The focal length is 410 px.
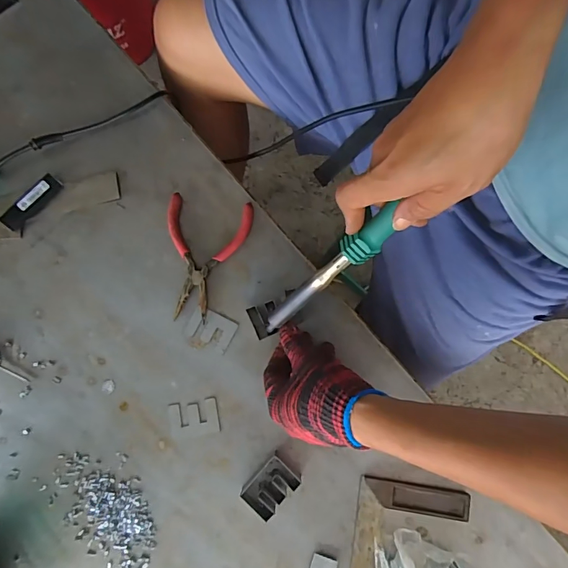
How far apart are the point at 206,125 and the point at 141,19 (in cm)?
83.3

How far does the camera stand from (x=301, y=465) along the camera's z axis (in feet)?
1.479

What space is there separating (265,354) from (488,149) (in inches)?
12.24

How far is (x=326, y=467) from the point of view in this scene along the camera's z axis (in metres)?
0.453

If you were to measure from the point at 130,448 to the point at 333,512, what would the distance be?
230mm

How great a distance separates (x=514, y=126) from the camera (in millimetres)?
233

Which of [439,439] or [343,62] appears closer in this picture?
[439,439]

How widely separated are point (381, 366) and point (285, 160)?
0.994 meters

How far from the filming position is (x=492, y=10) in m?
0.219

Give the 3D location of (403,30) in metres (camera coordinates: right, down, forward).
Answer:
(0.128, -0.271, 0.444)

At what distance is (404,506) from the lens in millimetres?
437

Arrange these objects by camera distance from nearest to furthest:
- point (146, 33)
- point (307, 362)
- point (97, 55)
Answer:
point (307, 362), point (97, 55), point (146, 33)

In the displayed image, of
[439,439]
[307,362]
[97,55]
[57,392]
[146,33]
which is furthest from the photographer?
[146,33]

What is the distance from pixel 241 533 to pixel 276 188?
1035 millimetres

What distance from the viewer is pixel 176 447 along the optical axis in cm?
45.3

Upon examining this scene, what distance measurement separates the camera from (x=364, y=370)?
1.523 feet

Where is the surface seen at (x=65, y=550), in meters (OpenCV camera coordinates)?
(-0.230, 0.280, 0.436)

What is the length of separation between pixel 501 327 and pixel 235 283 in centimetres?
31.1

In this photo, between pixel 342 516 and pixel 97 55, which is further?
pixel 97 55

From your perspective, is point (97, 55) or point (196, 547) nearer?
point (196, 547)

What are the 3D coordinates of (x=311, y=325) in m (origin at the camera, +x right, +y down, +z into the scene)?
(0.031, 0.048, 0.472)

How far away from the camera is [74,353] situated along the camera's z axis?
473 mm

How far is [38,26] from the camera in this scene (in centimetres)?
52.7
